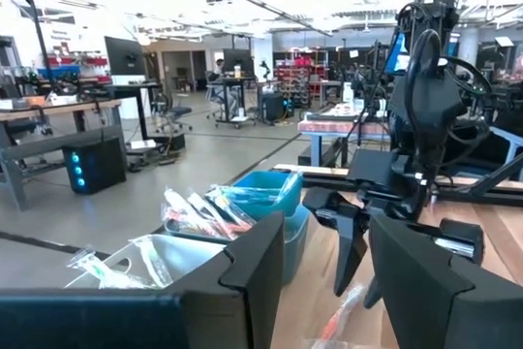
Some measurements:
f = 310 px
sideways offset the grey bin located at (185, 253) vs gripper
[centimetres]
16.6 centimetres to the left

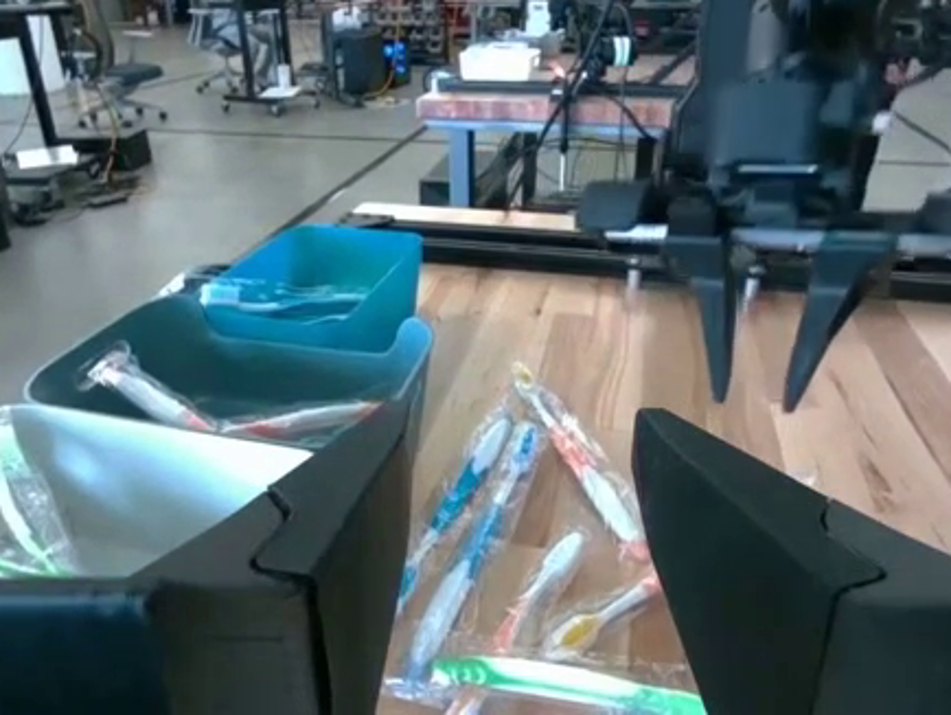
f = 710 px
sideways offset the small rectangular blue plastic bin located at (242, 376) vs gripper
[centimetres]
16.2 centimetres to the left

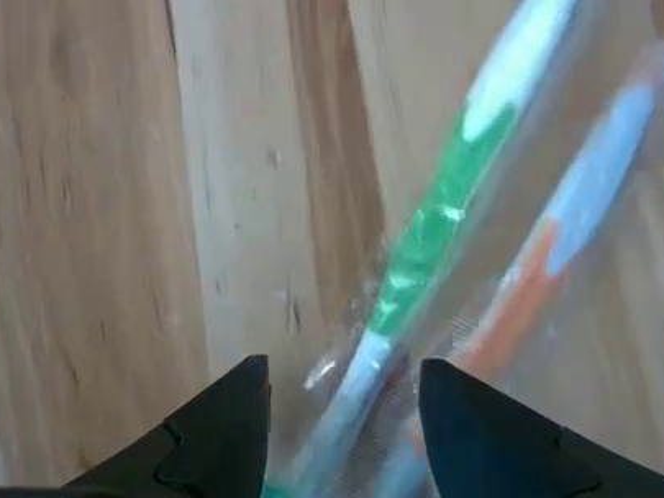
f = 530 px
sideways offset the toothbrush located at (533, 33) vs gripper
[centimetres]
5.0 centimetres to the right

